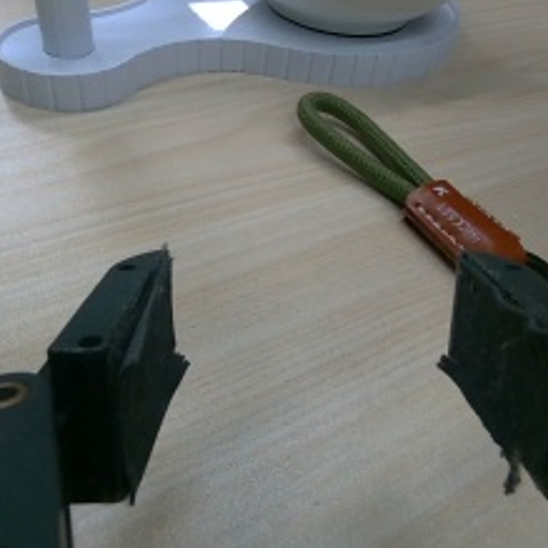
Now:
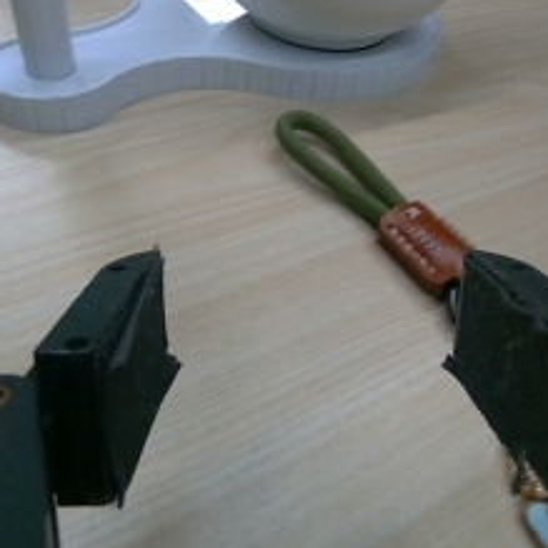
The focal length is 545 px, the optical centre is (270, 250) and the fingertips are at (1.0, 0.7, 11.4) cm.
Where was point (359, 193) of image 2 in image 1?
[383, 173]
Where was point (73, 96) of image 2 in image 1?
[93, 73]
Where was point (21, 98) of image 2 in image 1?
[39, 75]
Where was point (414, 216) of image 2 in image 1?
[441, 194]
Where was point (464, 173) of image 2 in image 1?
[487, 157]
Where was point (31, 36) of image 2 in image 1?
[50, 15]
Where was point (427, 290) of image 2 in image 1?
[457, 268]
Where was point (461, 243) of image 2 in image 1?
[491, 222]
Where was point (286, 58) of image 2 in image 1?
[306, 43]
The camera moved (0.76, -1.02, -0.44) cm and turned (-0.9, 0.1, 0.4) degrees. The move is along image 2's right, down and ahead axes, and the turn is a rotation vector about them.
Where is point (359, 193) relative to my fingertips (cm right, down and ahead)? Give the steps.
Same point in image 1: (383, 173)
Lens distortion: small
With the camera's turn undone = (383, 173) rotated by (0.9, -0.1, -0.4) degrees = (382, 163)
Parallax in y = 163 - 193 = -30 px
Pixels from centre = 163 - 250 = -87 px
Depth = (focal length · move down - pixels from centre · move ahead) / parallax = (545 · (-1.02) - (-87) · (-0.44)) / (-30) = (-555.9 - 38.28) / (-30) = -594.18 / (-30) = 19.8 cm
Right of the camera = (x - centre x) · depth / focal length = (359 - 270) · 19.8 / 545 = 3.2 cm
Down from the camera = (y - centre y) · depth / focal length = (193 - 250) · 19.8 / 545 = -2.1 cm
Offset = (right, down, depth) - fingertips = (3.2, -2.1, 19.8) - (1.0, 0.7, 11.4) = (2.2, -2.8, 8.4) cm
Would closing now pinch that exact spot? no
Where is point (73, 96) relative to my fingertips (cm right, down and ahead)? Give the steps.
Same point in image 1: (93, 73)
Lens distortion: small
With the camera's turn undone = (93, 73) rotated by (0.9, -0.1, -0.4) degrees = (90, 65)
Parallax in y = 65 - 96 = -31 px
Pixels from centre = 65 - 250 = -185 px
Depth = (focal length · move down - pixels from centre · move ahead) / parallax = (545 · (-1.02) - (-185) · (-0.44)) / (-31) = (-555.9 - 81.4) / (-31) = -637.3 / (-31) = 20.6 cm
Right of the camera = (x - centre x) · depth / focal length = (73 - 270) · 20.6 / 545 = -7.4 cm
Down from the camera = (y - centre y) · depth / focal length = (96 - 250) · 20.6 / 545 = -5.8 cm
Offset = (right, down, depth) - fingertips = (-7.4, -5.8, 20.6) - (1.0, 0.7, 11.4) = (-8.4, -6.5, 9.2) cm
Would closing now pinch that exact spot? no
